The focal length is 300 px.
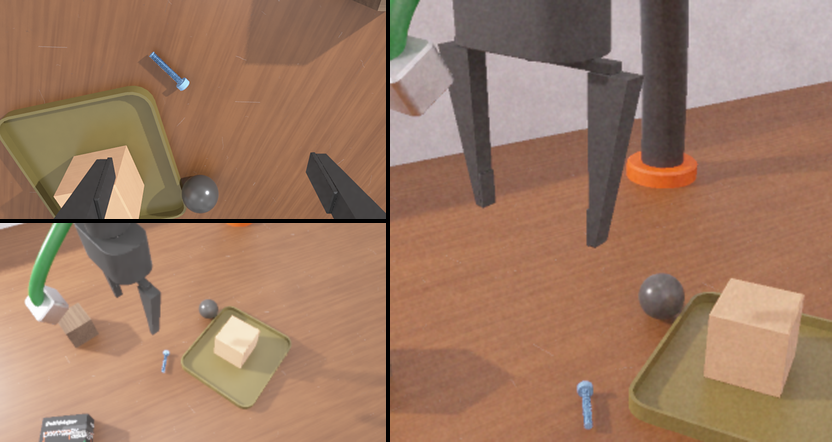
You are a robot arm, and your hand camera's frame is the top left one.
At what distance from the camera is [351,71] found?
0.271m

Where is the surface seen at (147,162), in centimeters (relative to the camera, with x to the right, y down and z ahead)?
(-4.8, 5.6, 31.8)

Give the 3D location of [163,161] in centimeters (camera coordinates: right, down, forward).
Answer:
(-3.1, 5.6, 31.8)

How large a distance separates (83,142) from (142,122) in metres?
0.066

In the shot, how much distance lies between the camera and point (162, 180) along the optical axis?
33.2cm

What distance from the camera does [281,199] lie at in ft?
1.163

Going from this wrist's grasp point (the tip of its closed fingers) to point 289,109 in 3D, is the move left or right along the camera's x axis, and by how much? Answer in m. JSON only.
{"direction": "right", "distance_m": 0.086}

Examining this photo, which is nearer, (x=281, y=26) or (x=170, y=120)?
(x=281, y=26)

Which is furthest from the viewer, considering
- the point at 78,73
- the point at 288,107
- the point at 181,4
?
the point at 288,107

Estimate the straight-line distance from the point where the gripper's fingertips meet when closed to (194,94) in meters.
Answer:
0.152

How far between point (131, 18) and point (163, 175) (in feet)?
0.556

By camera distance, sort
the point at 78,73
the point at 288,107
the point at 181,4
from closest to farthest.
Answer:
the point at 181,4, the point at 78,73, the point at 288,107

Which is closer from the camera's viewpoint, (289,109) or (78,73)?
(78,73)

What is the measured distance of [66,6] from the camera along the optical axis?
23.8cm

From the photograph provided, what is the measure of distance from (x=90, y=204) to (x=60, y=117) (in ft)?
0.669

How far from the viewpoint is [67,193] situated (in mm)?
262

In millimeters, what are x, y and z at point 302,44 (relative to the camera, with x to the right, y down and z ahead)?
(95, -56, 257)

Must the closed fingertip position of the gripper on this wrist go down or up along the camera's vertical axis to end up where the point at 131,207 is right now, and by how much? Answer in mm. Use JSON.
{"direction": "down", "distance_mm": 68}

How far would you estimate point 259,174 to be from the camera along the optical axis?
1.093 ft

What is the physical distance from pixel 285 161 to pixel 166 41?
0.597 ft

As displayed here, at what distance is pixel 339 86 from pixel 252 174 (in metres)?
0.130

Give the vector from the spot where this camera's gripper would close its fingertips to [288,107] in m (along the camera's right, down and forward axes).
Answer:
(0.085, -0.027, 0.156)

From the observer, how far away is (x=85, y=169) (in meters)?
0.286

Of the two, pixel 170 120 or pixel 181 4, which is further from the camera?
pixel 170 120

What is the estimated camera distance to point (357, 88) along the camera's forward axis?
0.280 m

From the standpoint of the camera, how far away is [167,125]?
298 millimetres

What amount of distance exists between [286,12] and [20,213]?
0.367 metres
